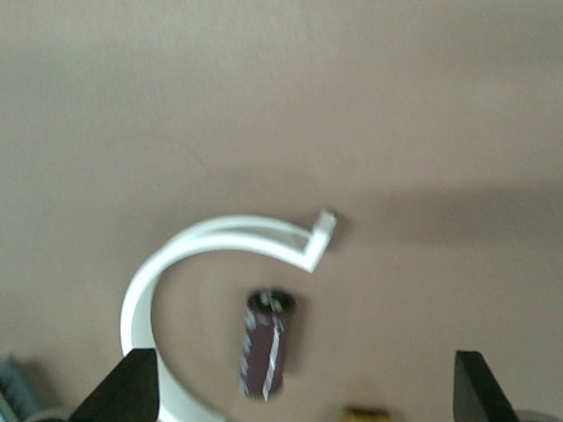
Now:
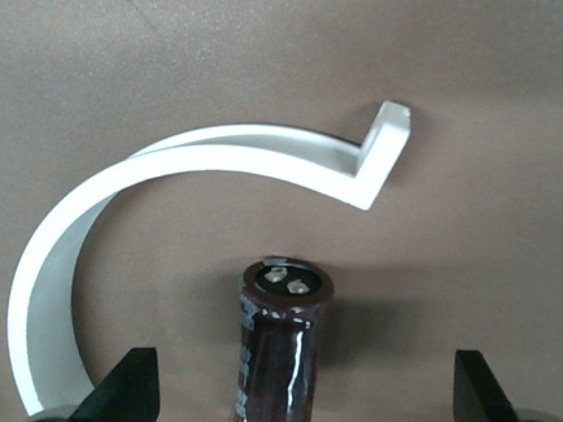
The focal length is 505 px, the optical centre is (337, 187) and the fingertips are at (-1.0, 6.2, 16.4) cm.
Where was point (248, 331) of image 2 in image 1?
[248, 329]
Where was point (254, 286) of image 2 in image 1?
[253, 304]
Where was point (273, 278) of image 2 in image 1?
[263, 301]
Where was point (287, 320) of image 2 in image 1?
[269, 324]
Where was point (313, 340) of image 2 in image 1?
[283, 336]
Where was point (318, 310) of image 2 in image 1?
[287, 321]
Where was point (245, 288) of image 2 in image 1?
[248, 306]
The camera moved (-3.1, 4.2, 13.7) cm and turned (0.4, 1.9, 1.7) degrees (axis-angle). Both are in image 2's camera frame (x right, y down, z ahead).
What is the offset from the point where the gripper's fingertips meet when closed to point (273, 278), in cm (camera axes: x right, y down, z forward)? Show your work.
Same point in image 1: (263, 301)
Lens distortion: small
Corrected for the turn = (263, 301) rotated by (-0.4, -1.9, -1.7) degrees = (249, 308)
Parallax in y = 308 − 278 = 30 px
Pixels from centre = 308 − 187 = 121 px
Depth = (focal length × move down − pixels from centre × move ahead) ÷ parallax = (505 × 4.2 − 121 × 13.7) ÷ 30 = (2121 − 1657.7) ÷ 30 = 463.3 ÷ 30 = 15.4 cm
Right of the camera = (x − centre x) × depth ÷ focal length = (273 − 337) × 15.4 ÷ 505 = -2.0 cm
Down from the camera = (y − centre y) × depth ÷ focal length = (278 − 187) × 15.4 ÷ 505 = 2.8 cm
Offset = (right, down, depth) − fingertips = (-2.0, 2.8, 15.4) − (-1.0, 6.2, 16.4) = (-1.0, -3.4, -1.0) cm
Is that point where the fingertips would close? no
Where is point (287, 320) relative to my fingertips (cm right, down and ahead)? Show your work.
Same point in image 1: (269, 324)
Lens distortion: small
Corrected for the turn = (269, 324) rotated by (-0.4, -1.9, -1.7) degrees = (256, 331)
Parallax in x = 256 − 287 = -31 px
Pixels from centre = 256 − 337 = -81 px
Depth = (focal length × move right − pixels from centre × move ahead) ÷ parallax = (505 × (-3.1) − (-81) × 13.7) ÷ (-31) = (-1565.5 − (-1109.7)) ÷ (-31) = -455.8 ÷ (-31) = 14.7 cm
Right of the camera = (x − centre x) × depth ÷ focal length = (287 − 337) × 14.7 ÷ 505 = -1.5 cm
Down from the camera = (y − centre y) × depth ÷ focal length = (320 − 187) × 14.7 ÷ 505 = 3.9 cm
Offset = (right, down, depth) − fingertips = (-1.5, 3.9, 14.7) − (-1.0, 6.2, 16.4) = (-0.5, -2.3, -1.7) cm
Is that point where the fingertips would close? no
